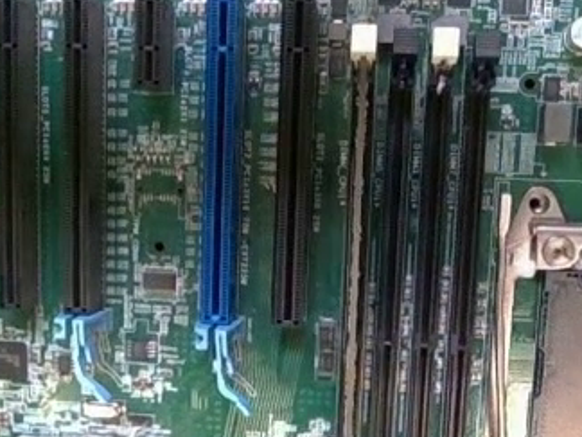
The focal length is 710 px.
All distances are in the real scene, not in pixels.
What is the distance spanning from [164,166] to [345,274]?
0.061 meters

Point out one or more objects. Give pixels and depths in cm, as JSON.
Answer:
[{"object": "ram", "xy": [358, 225], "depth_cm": 19.9}]

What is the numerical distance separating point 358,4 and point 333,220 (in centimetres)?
6.0

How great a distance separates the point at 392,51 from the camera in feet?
0.640

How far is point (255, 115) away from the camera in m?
0.203

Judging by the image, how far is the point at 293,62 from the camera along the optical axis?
19.2cm

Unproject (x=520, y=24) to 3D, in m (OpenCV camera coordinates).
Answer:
(0.062, -0.052, 0.194)

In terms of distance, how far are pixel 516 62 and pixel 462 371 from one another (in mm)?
86

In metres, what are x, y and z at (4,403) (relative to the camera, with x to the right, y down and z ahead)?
(-0.090, 0.058, 0.217)

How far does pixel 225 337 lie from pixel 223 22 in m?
0.085

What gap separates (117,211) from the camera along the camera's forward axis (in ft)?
0.687

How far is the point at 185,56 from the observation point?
0.673 ft

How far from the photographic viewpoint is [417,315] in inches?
7.80

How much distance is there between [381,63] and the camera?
0.196 meters

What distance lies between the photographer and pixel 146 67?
197mm
